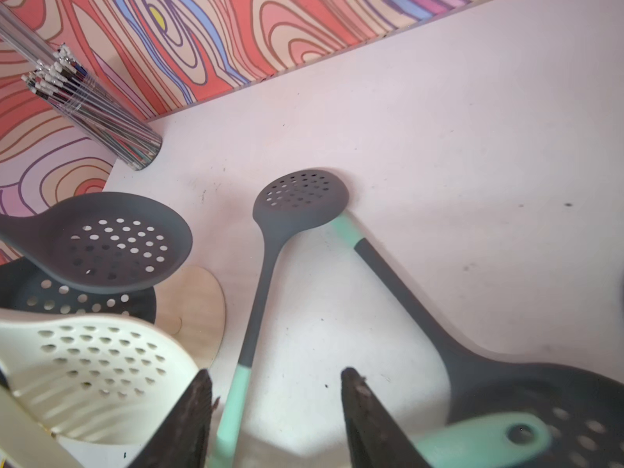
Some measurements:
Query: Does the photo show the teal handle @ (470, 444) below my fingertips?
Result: Yes
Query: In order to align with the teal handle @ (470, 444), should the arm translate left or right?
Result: Right
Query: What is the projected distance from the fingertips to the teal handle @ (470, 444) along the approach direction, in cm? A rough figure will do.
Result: 2 cm
